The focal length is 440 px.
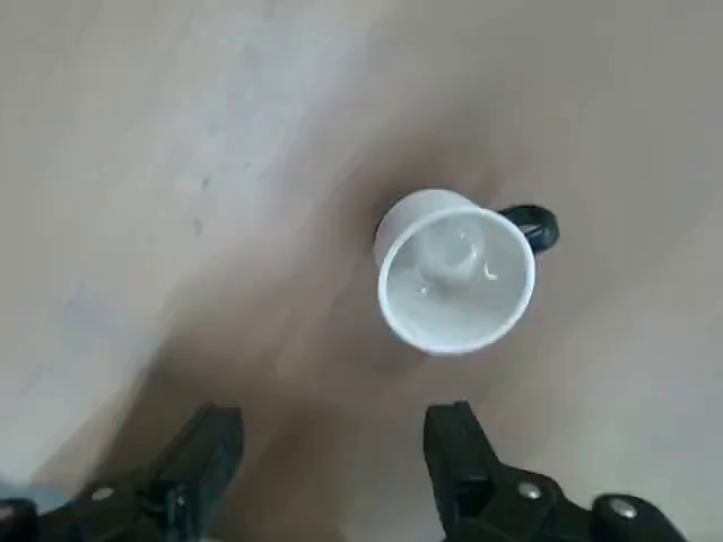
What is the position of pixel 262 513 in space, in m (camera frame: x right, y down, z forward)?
(-0.103, 0.239, 0.435)

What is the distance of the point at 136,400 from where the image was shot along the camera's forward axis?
38.1 centimetres

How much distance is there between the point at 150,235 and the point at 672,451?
527mm

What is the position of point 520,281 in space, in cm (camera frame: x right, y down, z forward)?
(9.6, 0.4, 27.1)

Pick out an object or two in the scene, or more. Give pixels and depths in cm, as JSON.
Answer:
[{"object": "cup", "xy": [454, 283], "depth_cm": 35.5}]

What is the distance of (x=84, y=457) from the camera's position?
0.400 meters

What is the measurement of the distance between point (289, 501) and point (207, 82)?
383 millimetres

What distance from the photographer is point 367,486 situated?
1.411 ft

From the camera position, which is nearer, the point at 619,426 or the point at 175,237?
the point at 175,237

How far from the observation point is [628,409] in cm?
41.4

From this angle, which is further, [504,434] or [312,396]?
[504,434]

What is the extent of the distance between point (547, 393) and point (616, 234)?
15.5 centimetres

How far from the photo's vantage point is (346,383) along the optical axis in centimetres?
38.6

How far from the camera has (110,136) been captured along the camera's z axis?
30.3 cm

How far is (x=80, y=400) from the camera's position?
0.378 m

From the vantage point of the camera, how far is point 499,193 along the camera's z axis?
333mm

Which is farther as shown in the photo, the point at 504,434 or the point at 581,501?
the point at 581,501

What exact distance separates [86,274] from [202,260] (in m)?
0.092
